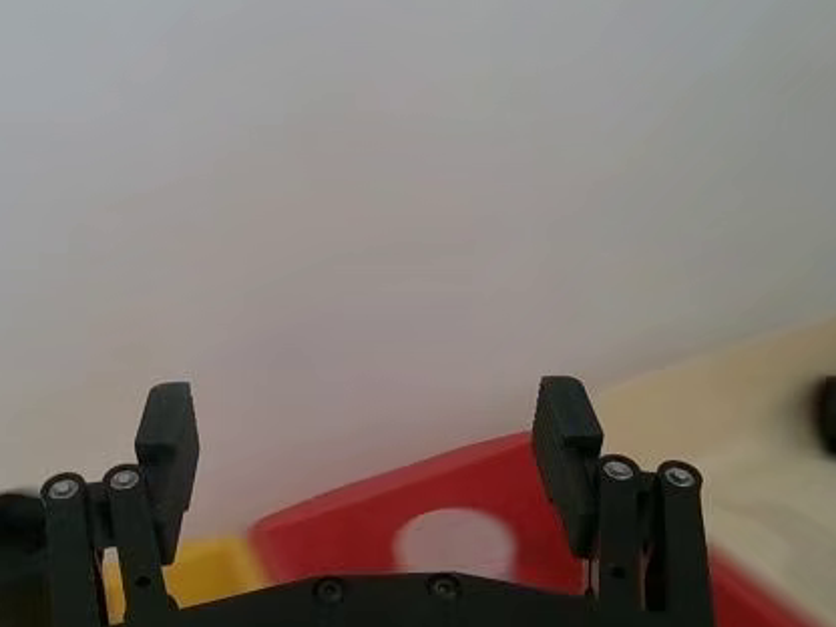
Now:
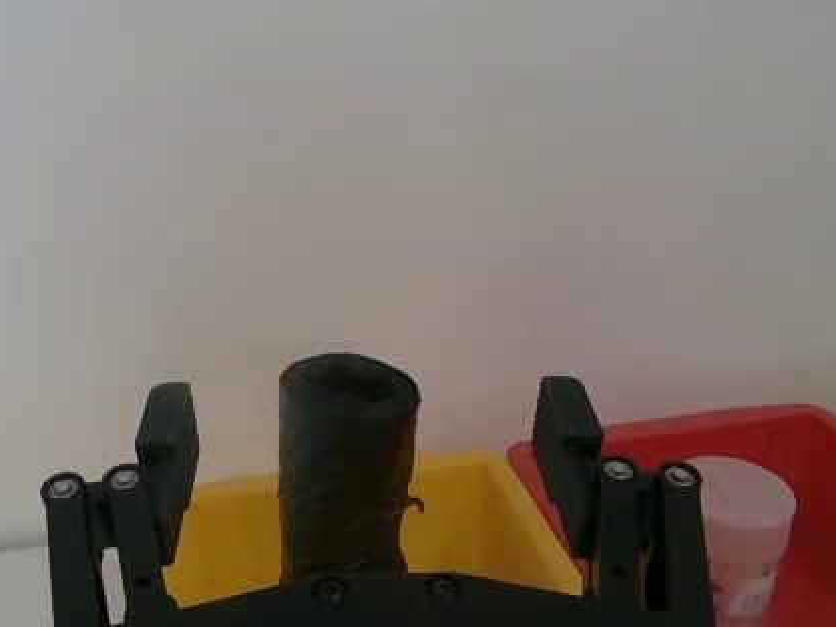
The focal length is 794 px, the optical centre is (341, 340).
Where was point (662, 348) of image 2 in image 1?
[407, 389]
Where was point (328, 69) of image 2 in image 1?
out of view
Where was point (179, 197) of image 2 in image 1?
out of view
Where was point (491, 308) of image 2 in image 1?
[224, 376]
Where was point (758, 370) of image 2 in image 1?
[503, 396]
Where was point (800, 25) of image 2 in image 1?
[490, 70]
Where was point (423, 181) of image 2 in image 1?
[127, 258]
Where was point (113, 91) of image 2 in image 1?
out of view
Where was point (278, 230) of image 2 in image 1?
out of view
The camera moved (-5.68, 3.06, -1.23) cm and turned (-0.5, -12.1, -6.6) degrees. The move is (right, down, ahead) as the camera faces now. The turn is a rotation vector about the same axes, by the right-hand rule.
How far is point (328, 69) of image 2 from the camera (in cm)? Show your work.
Same point in image 1: out of view, so can't triangulate
Depth ≈ 37.4 cm
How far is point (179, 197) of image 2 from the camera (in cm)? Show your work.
Same point in image 1: out of view, so can't triangulate
Depth ≈ 38.6 cm
